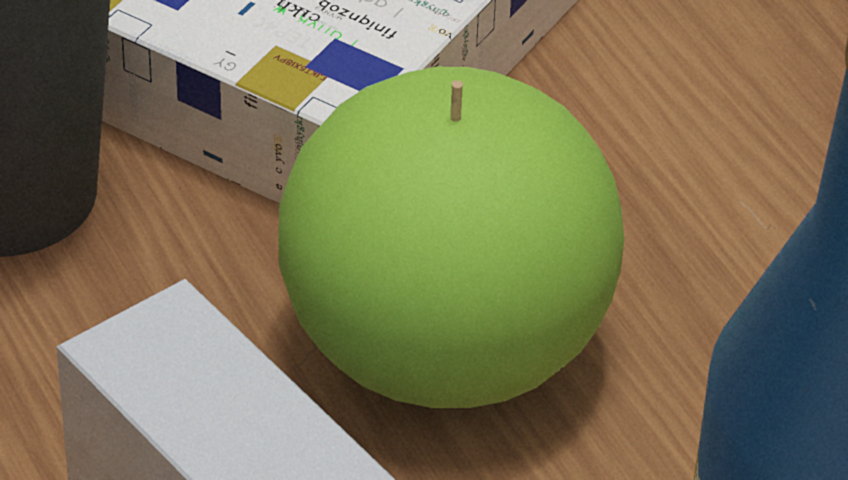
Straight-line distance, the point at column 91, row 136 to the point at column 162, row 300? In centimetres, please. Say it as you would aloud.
eight centimetres

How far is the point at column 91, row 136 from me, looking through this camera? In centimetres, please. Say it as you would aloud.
seventy-four centimetres

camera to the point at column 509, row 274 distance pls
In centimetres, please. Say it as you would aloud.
sixty-seven centimetres

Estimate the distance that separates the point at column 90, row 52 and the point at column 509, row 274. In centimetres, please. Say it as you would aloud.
twelve centimetres

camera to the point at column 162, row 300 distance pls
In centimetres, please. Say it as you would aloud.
sixty-seven centimetres

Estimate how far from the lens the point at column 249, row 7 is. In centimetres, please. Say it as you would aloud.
seventy-seven centimetres

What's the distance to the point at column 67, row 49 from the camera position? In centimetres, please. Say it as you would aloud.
seventy-one centimetres

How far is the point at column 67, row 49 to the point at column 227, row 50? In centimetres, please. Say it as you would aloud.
six centimetres

